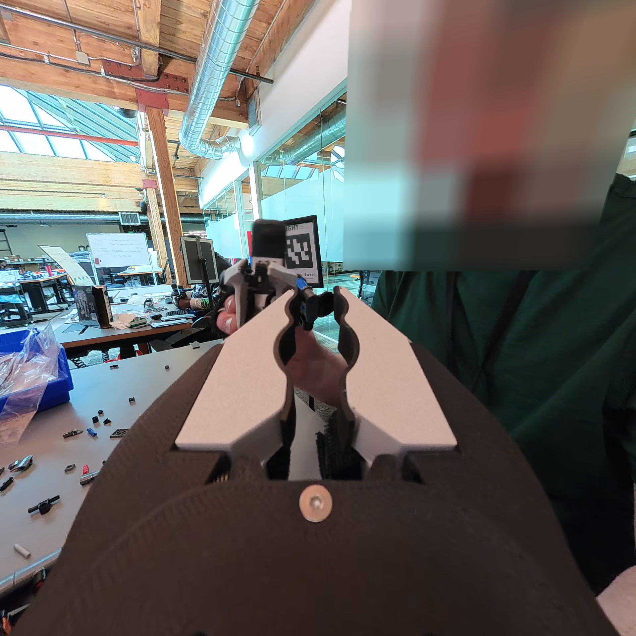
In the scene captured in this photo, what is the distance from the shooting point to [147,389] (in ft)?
1.747

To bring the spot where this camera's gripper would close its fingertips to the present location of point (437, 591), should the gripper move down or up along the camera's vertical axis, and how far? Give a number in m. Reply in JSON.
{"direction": "down", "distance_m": 0.056}

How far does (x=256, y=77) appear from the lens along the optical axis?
3.111m

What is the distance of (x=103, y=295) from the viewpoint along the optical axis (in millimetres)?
1612

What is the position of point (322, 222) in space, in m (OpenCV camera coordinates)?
(0.054, -1.075, 2.991)

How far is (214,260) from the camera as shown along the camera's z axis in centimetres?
193.4

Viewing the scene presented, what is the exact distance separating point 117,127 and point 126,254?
85.59 inches

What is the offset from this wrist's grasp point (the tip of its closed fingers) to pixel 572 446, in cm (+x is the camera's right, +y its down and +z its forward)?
(23.6, 13.4, 9.5)

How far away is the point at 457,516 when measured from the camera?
0.047 metres

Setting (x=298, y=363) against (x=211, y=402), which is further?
(x=298, y=363)

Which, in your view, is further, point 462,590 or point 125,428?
point 125,428

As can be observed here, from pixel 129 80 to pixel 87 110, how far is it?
1.623m

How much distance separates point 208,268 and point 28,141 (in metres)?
5.942

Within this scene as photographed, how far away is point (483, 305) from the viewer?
303 mm

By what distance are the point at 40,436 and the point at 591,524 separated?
695mm

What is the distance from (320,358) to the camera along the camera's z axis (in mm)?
371

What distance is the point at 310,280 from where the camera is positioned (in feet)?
4.070

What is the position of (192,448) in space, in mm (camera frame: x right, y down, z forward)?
(-29, 30, 62)

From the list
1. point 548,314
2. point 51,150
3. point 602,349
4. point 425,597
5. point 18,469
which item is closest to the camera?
point 425,597

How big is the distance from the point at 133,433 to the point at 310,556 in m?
0.050

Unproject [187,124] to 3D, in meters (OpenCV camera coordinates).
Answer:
(-1.690, -2.508, 3.451)

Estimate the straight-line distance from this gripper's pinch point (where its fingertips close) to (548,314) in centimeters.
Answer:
24.5

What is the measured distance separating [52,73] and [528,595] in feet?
16.115

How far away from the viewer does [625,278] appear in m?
0.222

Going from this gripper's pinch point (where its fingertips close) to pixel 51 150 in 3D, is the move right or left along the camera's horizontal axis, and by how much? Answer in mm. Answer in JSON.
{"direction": "left", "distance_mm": 4930}

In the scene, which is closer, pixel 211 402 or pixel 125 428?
pixel 211 402

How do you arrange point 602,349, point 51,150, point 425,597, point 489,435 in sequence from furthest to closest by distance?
point 51,150, point 602,349, point 489,435, point 425,597
